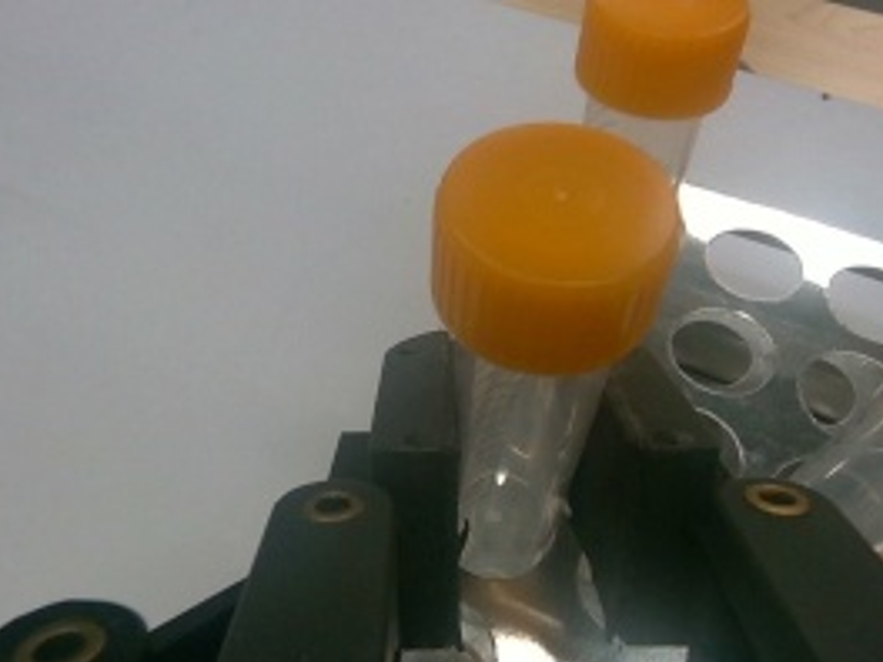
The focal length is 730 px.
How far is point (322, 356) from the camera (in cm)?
21.8
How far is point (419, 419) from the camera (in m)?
0.08
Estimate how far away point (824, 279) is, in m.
0.14
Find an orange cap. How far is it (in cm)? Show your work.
Pixel: (660, 45)
Endpoints: (576, 60), (737, 60)
Apparent size = 737 − 576 = 161 px
Actual size ≈ 2.0 cm
Distance = focal length × actual size ÷ apparent size = 730 × 2.0 ÷ 161 = 9.1 cm
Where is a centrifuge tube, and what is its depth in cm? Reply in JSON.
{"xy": [556, 229], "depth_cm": 5.4}
